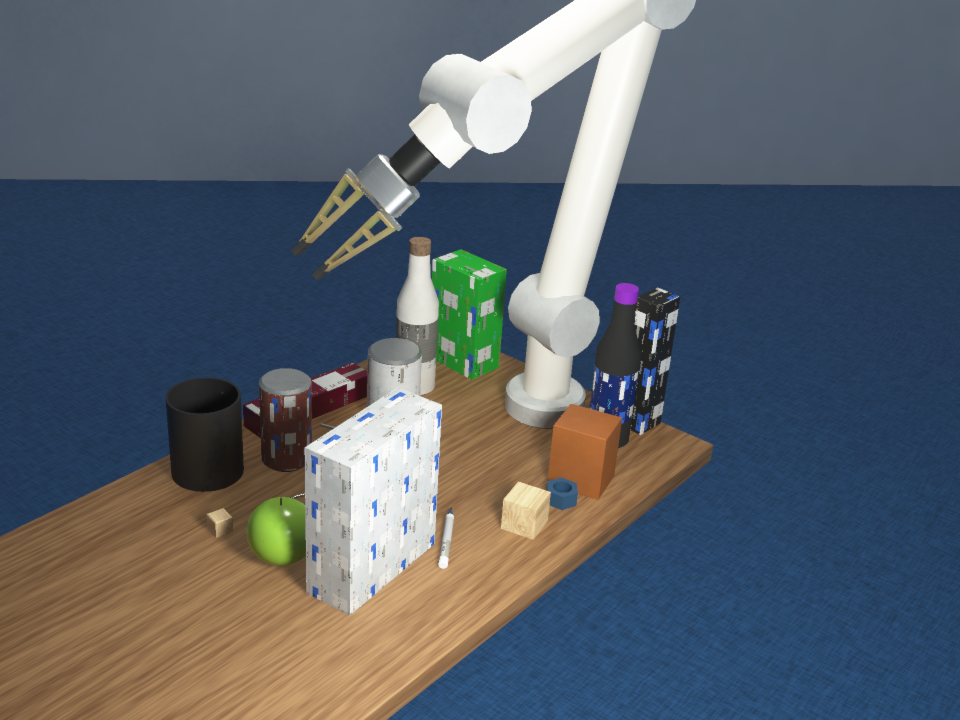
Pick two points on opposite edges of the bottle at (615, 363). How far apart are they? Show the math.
Real size ≈ 5.8 cm
Endpoints: (595, 361), (638, 367)
Size in the image = √((638 − 595)² + (367 − 361)²) = 43 px
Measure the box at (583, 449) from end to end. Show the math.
Real size ≈ 10.6 cm
Endpoints: (578, 490), (589, 409)
Size in the image = √((589 − 578)² + (490 − 409)²) = 82 px
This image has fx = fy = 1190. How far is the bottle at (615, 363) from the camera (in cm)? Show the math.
Depth = focal length × real size ÷ size in the image = 1190 × 5.8 ÷ 43 = 160.5 cm
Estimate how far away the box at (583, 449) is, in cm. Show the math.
Depth = focal length × real size ÷ size in the image = 1190 × 10.6 ÷ 82 = 153.8 cm
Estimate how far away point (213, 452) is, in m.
1.468
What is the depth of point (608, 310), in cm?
363.5
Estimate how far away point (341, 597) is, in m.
1.300
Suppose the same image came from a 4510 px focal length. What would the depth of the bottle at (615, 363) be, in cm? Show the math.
Depth = focal length × real size ÷ size in the image = 4510 × 5.8 ÷ 43 = 608.3 cm
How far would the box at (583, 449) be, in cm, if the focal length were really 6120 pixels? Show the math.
Depth = focal length × real size ÷ size in the image = 6120 × 10.6 ÷ 82 = 791.1 cm
